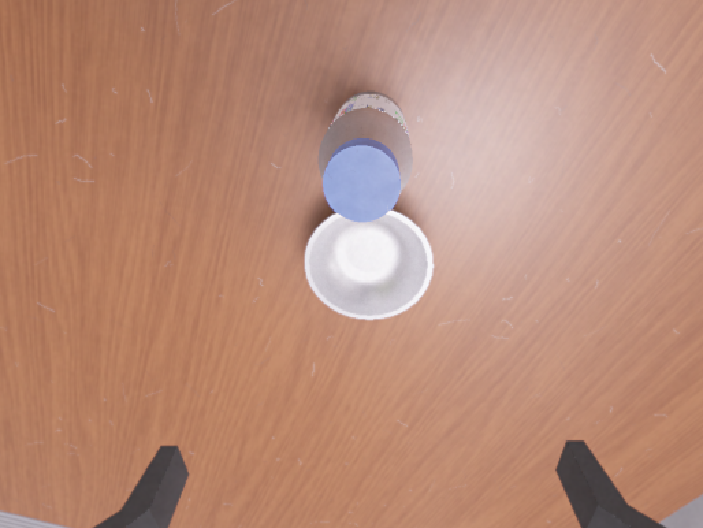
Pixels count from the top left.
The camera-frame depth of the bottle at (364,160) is 15.5 centimetres.
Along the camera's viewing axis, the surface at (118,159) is 27.5 centimetres out.
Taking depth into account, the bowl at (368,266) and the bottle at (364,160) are 14.5 centimetres apart.
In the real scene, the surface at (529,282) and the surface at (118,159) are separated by 29.4 centimetres, point to point.
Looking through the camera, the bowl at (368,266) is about 29.4 centimetres away.
